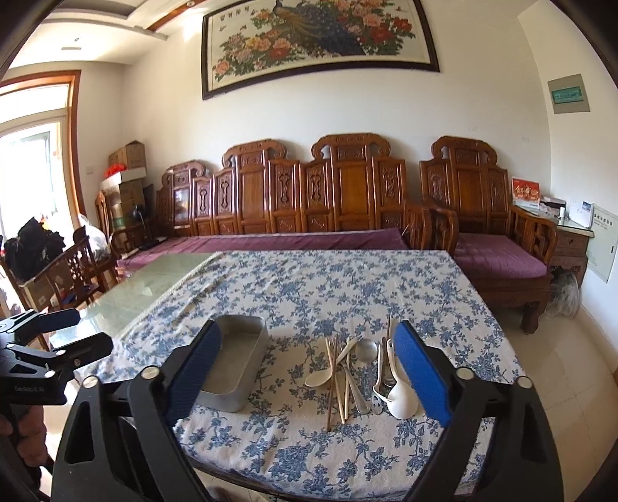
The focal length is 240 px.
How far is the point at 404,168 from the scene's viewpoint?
4.489ft

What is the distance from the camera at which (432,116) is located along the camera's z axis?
4.028 ft

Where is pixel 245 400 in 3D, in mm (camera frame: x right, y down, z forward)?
(-104, 233, 339)

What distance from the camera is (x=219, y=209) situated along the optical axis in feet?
5.697

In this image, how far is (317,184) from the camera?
152.9 cm

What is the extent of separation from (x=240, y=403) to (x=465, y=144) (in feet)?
5.835

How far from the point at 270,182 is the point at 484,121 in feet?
5.393

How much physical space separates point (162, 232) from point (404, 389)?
223.7cm

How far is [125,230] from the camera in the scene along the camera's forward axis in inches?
60.94

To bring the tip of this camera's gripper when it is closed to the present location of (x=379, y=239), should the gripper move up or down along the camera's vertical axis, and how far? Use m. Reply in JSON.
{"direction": "up", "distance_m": 0.154}

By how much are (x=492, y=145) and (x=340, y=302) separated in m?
1.641

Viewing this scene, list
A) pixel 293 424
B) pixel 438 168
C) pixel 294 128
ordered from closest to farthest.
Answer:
pixel 293 424 < pixel 438 168 < pixel 294 128

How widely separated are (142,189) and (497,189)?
3035mm

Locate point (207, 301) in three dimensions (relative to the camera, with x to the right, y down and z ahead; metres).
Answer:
(-0.297, 0.122, 0.658)

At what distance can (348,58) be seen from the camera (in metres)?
1.176

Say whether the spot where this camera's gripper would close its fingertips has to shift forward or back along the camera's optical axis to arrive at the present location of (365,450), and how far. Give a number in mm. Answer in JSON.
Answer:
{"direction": "forward", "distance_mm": 117}

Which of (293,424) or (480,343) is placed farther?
(480,343)

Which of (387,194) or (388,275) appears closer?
(388,275)

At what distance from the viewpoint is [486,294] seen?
2.852 ft

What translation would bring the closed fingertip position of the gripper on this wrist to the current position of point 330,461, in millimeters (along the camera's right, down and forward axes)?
(29, 237, 109)

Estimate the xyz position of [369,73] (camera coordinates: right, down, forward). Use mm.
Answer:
(423, -1272, 1210)

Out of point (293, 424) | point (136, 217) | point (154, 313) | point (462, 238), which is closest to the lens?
point (293, 424)

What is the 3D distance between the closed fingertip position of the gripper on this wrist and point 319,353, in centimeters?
35.1

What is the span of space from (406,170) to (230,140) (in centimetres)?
131.1

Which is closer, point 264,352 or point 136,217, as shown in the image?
point 264,352

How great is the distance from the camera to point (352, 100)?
1324mm

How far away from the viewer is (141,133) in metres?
1.720
